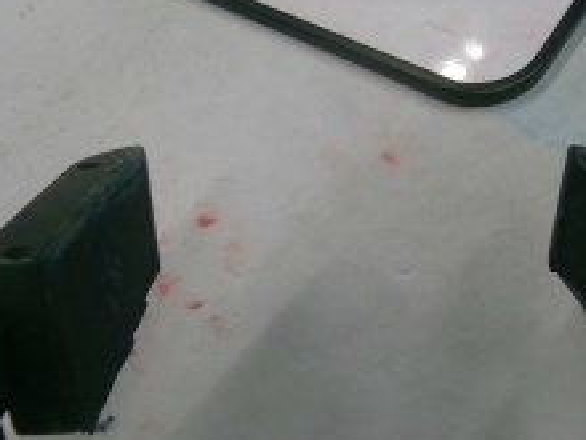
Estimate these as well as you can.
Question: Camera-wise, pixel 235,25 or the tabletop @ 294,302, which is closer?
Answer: the tabletop @ 294,302

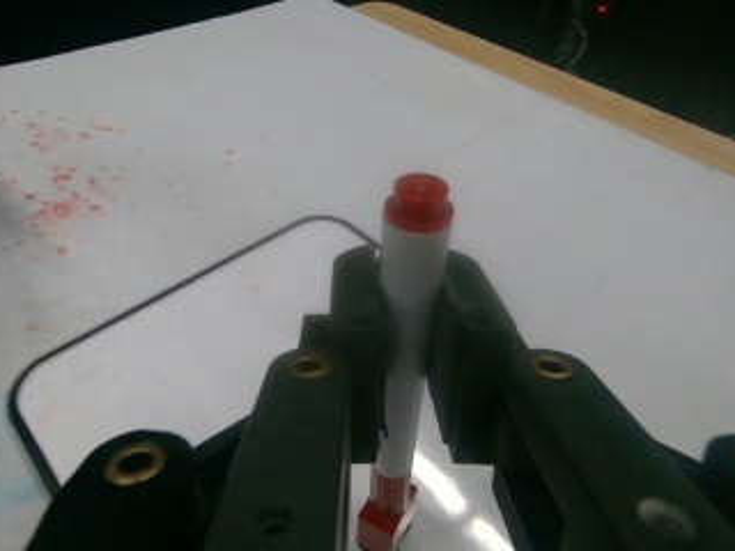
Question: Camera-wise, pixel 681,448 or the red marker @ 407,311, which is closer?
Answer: the red marker @ 407,311

